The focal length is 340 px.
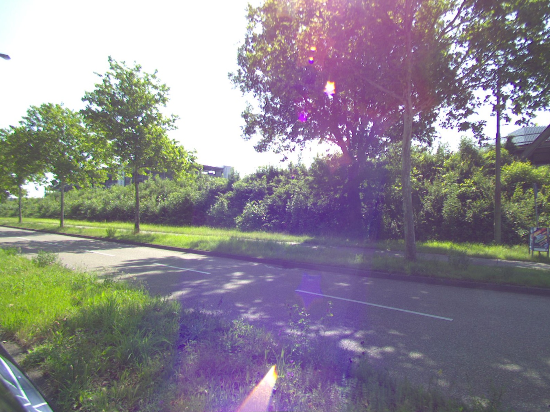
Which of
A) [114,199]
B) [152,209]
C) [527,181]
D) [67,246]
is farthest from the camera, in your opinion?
[114,199]

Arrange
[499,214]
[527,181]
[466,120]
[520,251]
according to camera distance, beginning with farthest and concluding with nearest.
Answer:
[527,181]
[499,214]
[520,251]
[466,120]

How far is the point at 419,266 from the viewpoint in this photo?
9.24m

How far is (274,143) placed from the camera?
25609mm

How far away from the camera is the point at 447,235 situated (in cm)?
1935

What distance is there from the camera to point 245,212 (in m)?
30.2

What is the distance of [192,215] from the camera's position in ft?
122

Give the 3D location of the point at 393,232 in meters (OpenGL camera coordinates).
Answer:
(7.25, -1.60, -20.74)

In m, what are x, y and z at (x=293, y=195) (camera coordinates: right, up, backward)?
(1.62, 0.95, -30.39)

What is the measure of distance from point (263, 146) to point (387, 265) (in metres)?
16.1

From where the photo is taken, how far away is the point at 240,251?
1383cm

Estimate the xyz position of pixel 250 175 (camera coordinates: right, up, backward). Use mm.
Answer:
(-2767, 3289, -38260)

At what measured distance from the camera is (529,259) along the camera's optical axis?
12430mm

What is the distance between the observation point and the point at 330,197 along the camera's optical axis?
24026 millimetres

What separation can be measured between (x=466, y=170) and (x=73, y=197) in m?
77.6

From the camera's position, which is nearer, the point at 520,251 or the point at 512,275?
the point at 512,275

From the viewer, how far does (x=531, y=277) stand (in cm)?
801

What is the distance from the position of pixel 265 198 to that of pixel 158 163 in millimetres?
12153

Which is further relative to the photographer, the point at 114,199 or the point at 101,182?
the point at 114,199

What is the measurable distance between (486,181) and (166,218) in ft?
107

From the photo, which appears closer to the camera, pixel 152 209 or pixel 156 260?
pixel 156 260

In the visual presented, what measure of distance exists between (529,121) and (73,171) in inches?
1235

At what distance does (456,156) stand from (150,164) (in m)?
20.4
